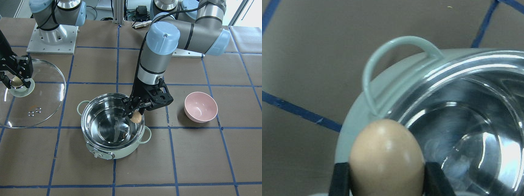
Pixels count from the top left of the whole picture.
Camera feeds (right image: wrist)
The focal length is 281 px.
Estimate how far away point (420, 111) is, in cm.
29.7
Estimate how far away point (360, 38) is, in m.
0.329
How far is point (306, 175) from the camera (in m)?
0.318
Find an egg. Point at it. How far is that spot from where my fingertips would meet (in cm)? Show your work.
Where the fingertips would meet: at (386, 180), depth ≈ 16.0 cm
Egg: at (387, 167), depth ≈ 14.3 cm
Forward = object depth - fingertip depth = 14.3 - 16.0 = -1.7 cm
Right of the fingertips ≈ -0.1 cm
Down from the fingertips ≈ -1.3 cm
Total distance = sqrt(forward^2 + right^2 + down^2) = sqrt((-1.7)^2 + (-0.1)^2 + (-1.3)^2) = 2.1 cm
